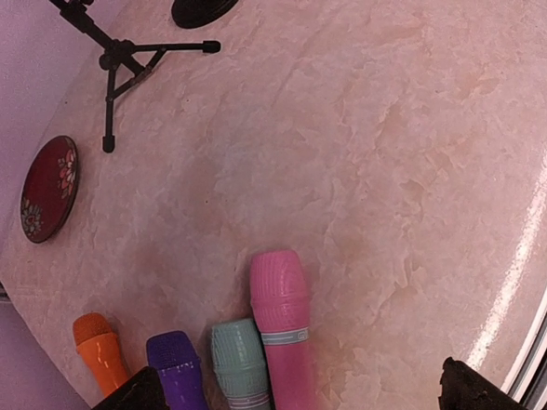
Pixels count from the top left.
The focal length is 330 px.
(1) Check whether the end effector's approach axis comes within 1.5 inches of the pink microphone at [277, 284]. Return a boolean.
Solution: False
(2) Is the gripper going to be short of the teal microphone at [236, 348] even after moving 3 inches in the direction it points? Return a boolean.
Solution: True
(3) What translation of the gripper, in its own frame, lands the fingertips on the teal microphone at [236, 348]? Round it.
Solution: 2 inches left, 4 inches down, 4 inches forward.
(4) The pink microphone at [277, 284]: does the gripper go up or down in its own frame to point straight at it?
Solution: Down.
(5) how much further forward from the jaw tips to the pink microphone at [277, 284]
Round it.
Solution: 5 inches.
